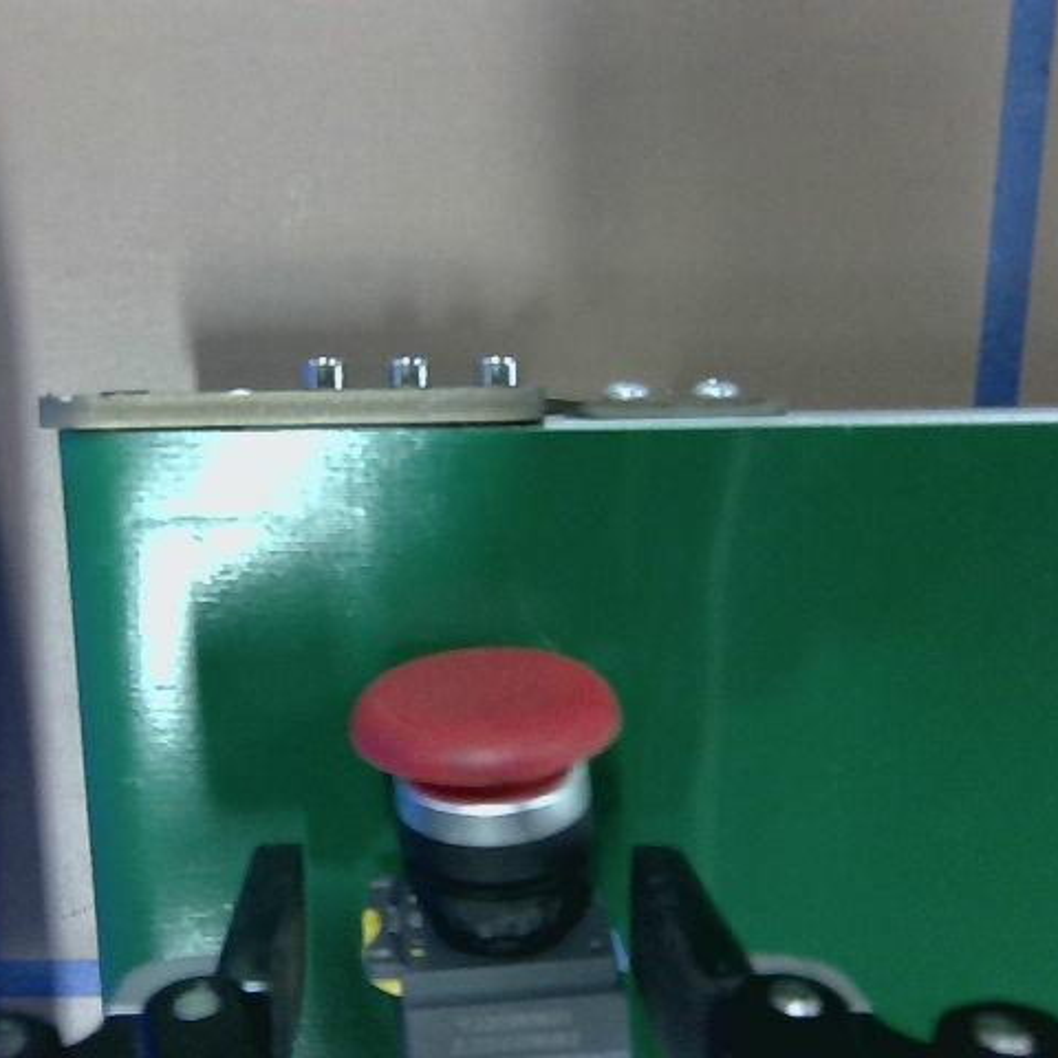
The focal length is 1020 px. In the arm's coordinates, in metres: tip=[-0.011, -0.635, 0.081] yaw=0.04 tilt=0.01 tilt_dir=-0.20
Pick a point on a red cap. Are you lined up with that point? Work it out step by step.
Red cap: pixel (488, 717)
Where the gripper would land: (481, 899)
Offset right in the image ≈ 0.001 m
Offset up in the image ≈ 0.030 m
Image right, in the arm's axes = (cos(yaw), sin(yaw)) = (cos(0.04), sin(0.04)) = (0.999, 0.040)
Image up, in the arm's axes = (-sin(yaw), cos(yaw)) = (-0.040, 0.999)
Move = offset right × image right + offset up × image up = 0.001 × (0.999, 0.040) + 0.030 × (-0.040, 0.999) = (0.000, 0.030) m
Target = tip + move = (-0.011, -0.635) + (0.000, 0.030) = (-0.011, -0.605) m
Distance to move = √(0.000² + 0.030²) = 0.030 m
Lined up (within 0.02 m)? 0.030 ≥ 0.02, so no
